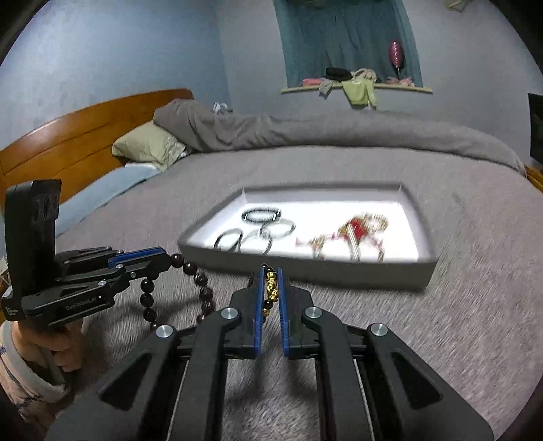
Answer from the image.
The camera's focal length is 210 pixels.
<question>How far is it from pixel (300, 333) over to the pillow located at (146, 146) (mm)? Answer in a sentence.</question>
<answer>The estimated distance from the pillow located at (146, 146) to pixel (300, 333) is 1203 mm.</answer>
<question>Tell me which of the rolled grey duvet located at (305, 129) and pixel (95, 169) sits nearer to the lens. Answer in a sentence.</question>
<answer>Comparing the rolled grey duvet located at (305, 129) and pixel (95, 169), the smaller distance from the camera belongs to the rolled grey duvet located at (305, 129).</answer>
<question>I'd like the distance from the camera to the pillow located at (146, 146). Report lengths in mm. Answer in a sentence.</question>
<answer>As far as I can tell, the pillow located at (146, 146) is 948 mm from the camera.</answer>
<question>Which of pixel (207, 209) or pixel (300, 333) is the shorter distance from the camera? Answer in a sentence.</question>
<answer>Comparing how far pixel (207, 209) and pixel (300, 333) are from the camera, the nearer is pixel (300, 333).</answer>
<question>How far is pixel (364, 144) from me, looking through this camera (mm)? Answer in a sentence.</question>
<answer>Looking through the camera, pixel (364, 144) is about 647 mm away.</answer>
